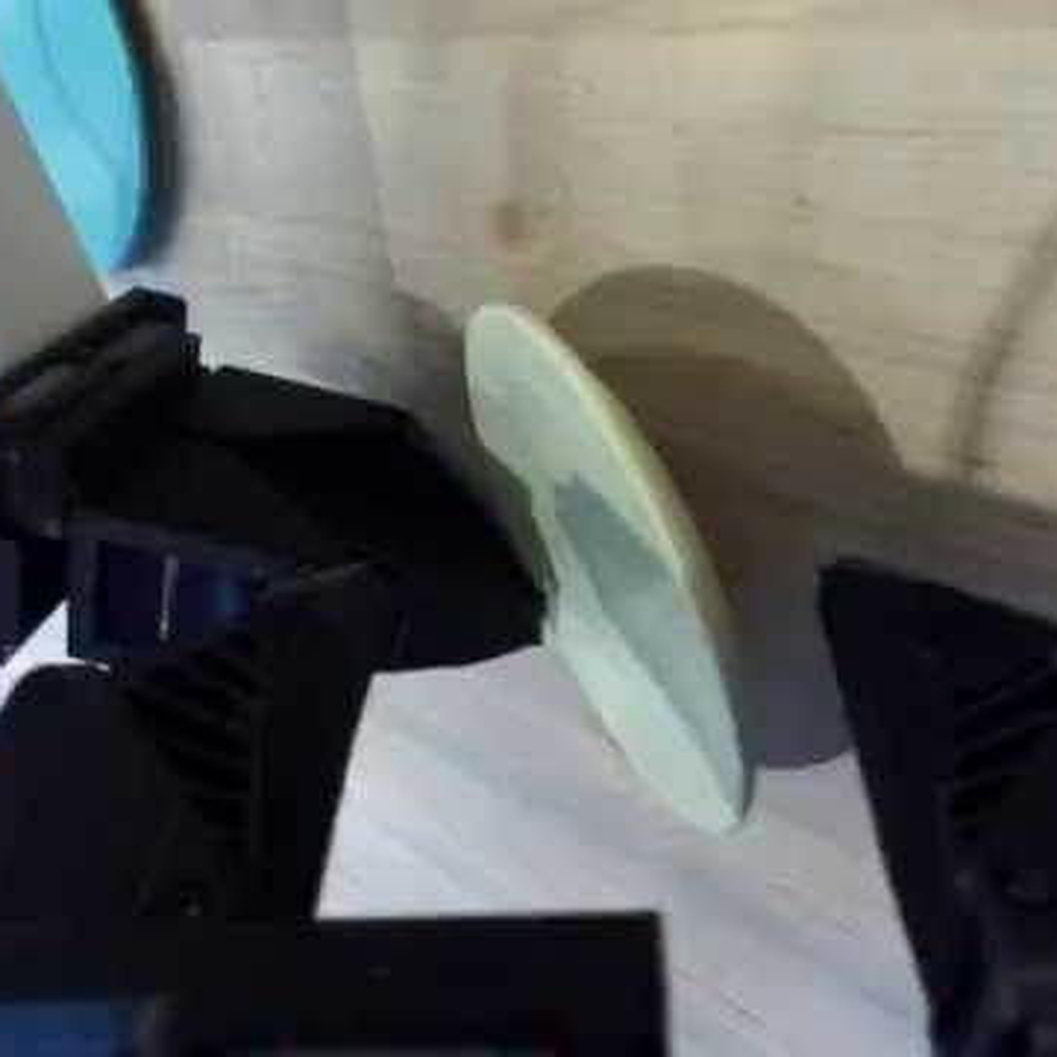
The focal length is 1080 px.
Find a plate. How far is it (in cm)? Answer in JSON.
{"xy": [609, 559], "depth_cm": 20.5}
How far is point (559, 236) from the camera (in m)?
0.237
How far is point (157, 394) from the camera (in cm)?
24.7
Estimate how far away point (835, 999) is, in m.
0.250
